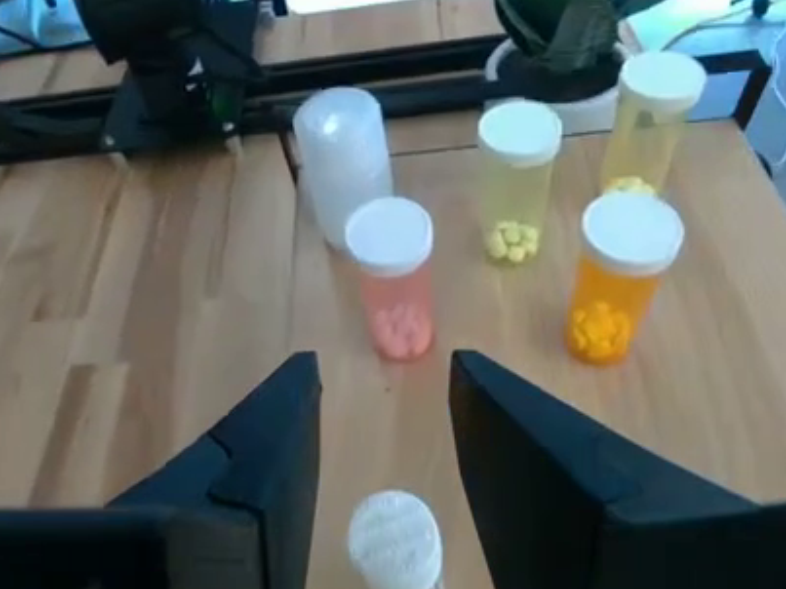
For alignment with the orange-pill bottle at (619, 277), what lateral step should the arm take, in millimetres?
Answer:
From here, 69 millimetres to the right.
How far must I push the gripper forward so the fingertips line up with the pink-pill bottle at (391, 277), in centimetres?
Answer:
Roughly 7.9 centimetres.
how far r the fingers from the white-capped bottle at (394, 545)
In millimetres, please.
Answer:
42 millimetres from the fingertips.
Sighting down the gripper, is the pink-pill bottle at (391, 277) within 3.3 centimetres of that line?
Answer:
Yep.
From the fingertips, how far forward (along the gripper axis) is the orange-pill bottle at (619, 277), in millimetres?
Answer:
The orange-pill bottle at (619, 277) is 69 millimetres ahead.
